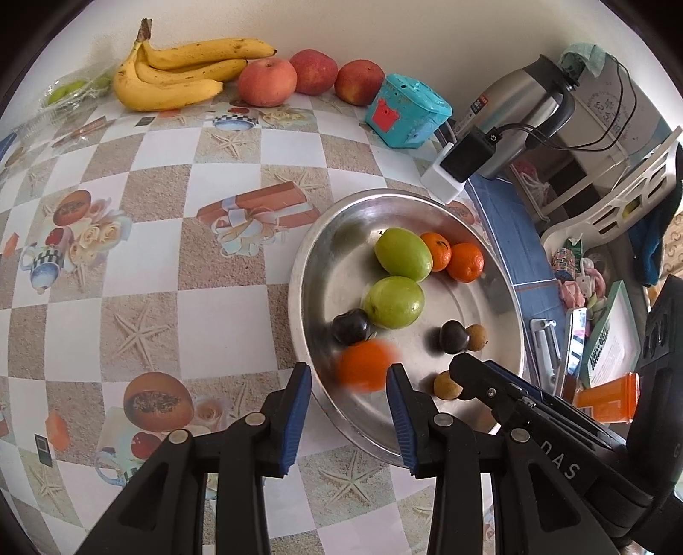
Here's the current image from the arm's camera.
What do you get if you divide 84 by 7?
It makes 12
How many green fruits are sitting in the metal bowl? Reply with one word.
Two
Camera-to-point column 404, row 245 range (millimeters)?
Approx. 199mm
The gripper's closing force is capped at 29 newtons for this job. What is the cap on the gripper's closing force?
The closing force is capped at 29 newtons.
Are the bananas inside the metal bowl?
No, the bananas are lying on the table outside the bowl.
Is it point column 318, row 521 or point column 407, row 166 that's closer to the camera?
Point column 318, row 521
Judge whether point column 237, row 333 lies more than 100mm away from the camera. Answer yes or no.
Yes
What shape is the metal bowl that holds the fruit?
Round
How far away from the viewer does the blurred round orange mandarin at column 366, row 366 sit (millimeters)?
Approx. 163mm
